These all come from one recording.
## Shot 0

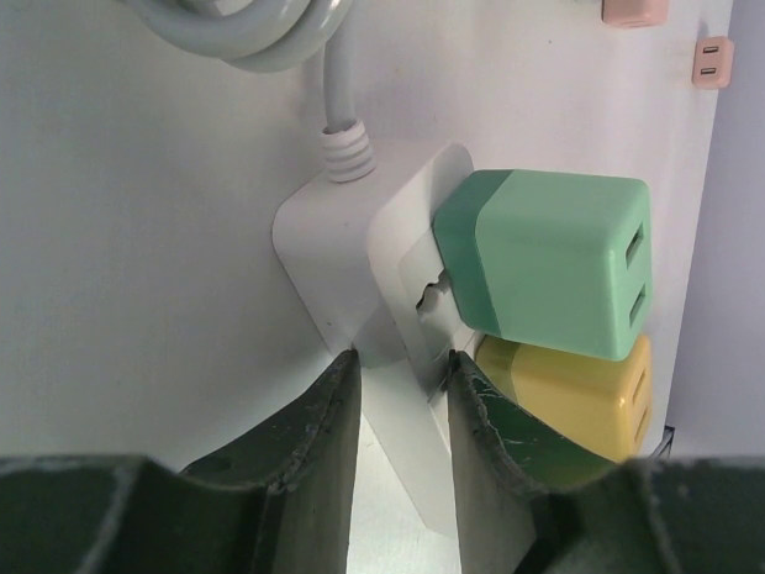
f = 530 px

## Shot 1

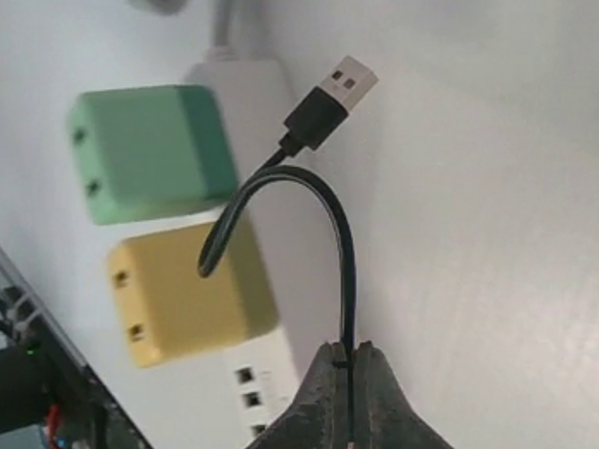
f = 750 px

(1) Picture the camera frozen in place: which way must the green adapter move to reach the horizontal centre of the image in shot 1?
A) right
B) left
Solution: A)
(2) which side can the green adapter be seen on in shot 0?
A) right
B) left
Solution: A)
